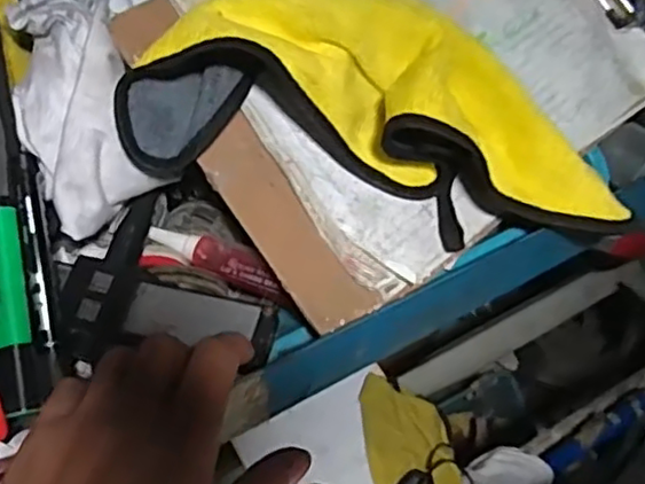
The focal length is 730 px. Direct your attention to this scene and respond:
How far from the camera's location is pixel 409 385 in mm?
1068

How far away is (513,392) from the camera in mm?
1638

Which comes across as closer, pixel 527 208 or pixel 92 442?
pixel 92 442

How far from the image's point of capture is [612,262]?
48.22 inches

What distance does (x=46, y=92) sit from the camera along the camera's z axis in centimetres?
37.3

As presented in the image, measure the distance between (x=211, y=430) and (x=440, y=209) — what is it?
20.4 cm

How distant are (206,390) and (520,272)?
0.747 feet

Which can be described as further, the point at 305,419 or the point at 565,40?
the point at 305,419

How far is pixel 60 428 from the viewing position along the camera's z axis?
0.988 feet

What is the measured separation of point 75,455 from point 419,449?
0.730m

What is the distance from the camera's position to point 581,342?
6.074ft

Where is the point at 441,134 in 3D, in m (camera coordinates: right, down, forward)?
(0.062, -0.057, 0.392)

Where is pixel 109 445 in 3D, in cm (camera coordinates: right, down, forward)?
(-8.6, 8.2, 28.9)

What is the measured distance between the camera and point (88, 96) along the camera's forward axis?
0.372 meters

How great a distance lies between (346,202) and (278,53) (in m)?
0.095

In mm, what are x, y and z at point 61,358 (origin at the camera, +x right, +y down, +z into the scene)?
(-141, 63, 383)

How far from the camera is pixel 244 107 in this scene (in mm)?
411

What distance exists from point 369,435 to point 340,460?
0.049m

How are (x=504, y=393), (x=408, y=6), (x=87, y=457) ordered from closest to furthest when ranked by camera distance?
(x=87, y=457), (x=408, y=6), (x=504, y=393)

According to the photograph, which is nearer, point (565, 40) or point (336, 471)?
point (565, 40)

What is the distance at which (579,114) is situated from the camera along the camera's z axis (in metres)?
0.507

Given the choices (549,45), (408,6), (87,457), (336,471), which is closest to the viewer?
(87,457)

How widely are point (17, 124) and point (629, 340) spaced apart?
147.0 centimetres
